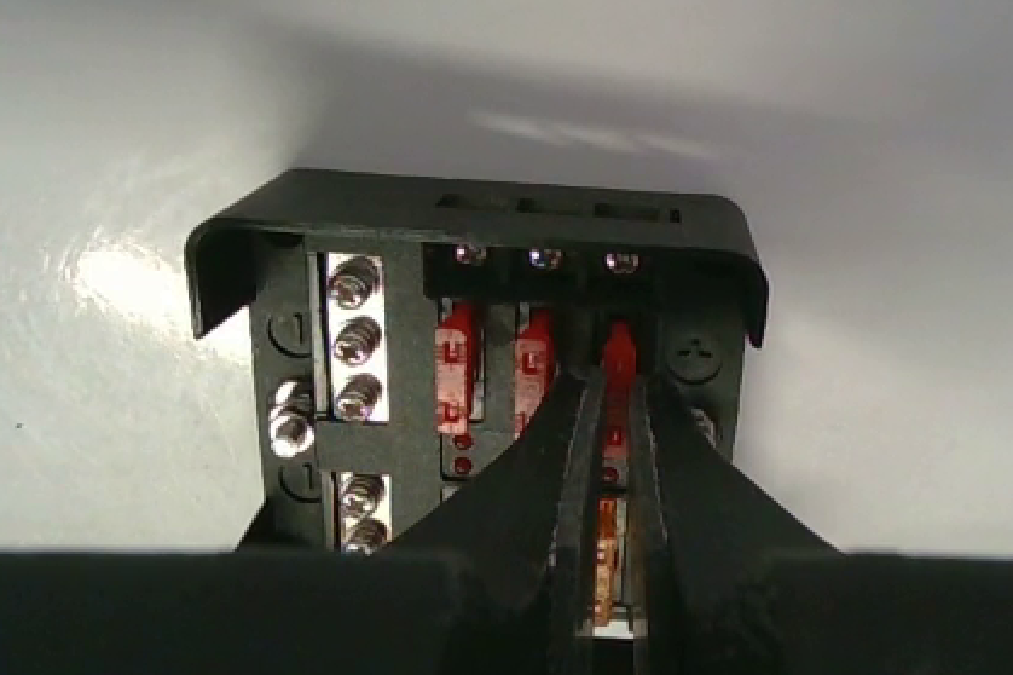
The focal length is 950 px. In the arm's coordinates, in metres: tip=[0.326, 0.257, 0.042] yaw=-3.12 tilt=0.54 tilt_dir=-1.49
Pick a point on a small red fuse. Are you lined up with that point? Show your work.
Small red fuse: at (458, 342)
Where the gripper would land: (609, 320)
Error right in the image ≈ -0.022 m
Error up in the image ≈ 0.007 m, ignoring height (the point only appears below the landing spot because of the viewpoint)
Image right, in the arm's axes = (cos(yaw), sin(yaw)) = (cos(-3.12), sin(-3.12)) = (-1.000, -0.022)
Image up, in the arm's axes = (-sin(yaw), cos(yaw)) = (0.022, -1.000)
Move = error right * image right + error up * image up = -0.022 * (-1.000, -0.022) + 0.007 * (0.022, -1.000) = (0.022, -0.007) m
Target = tip + move = (0.326, 0.257) + (0.022, -0.007) = (0.348, 0.250) m
Distance to move = sqrt(0.022^2 + (-0.007)^2) = 0.023 m
Lined up (within 0.02 m)? 0.023 >= 0.02, so no
